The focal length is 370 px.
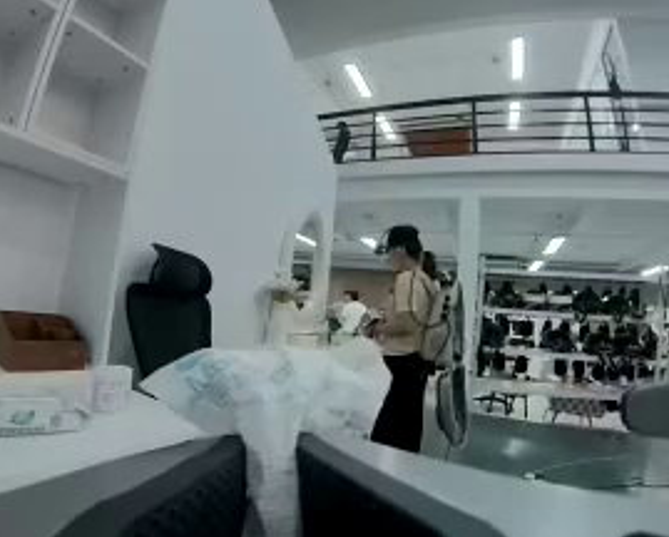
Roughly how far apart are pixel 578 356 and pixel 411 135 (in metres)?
3.28

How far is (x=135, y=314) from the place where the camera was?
957mm

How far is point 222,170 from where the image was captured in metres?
1.51

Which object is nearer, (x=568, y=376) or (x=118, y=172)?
(x=118, y=172)

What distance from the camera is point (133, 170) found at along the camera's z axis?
824 millimetres

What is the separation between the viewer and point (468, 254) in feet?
13.57

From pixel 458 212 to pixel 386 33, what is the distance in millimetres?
2354

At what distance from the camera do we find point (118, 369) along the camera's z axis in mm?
593

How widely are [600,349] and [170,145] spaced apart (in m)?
4.60

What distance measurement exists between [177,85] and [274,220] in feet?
2.95

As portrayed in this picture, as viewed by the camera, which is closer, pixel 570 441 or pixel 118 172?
pixel 118 172

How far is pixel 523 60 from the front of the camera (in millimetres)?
4426

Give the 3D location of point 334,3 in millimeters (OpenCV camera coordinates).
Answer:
(99, -3398, 4250)

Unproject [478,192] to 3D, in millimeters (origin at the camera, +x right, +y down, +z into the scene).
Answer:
(1670, -862, 4234)

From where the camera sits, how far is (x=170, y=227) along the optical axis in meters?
1.23

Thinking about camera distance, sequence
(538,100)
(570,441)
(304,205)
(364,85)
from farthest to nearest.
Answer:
1. (364,85)
2. (538,100)
3. (570,441)
4. (304,205)

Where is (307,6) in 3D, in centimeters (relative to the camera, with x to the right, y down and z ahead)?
(-25.9, -345.0, 433.0)

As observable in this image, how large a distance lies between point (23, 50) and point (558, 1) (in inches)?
203.83

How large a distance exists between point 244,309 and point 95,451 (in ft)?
4.31

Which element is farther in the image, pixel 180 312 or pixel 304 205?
pixel 304 205

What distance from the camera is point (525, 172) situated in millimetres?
4092

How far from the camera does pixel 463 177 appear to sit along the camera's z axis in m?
4.30

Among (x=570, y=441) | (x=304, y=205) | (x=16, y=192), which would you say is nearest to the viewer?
(x=16, y=192)
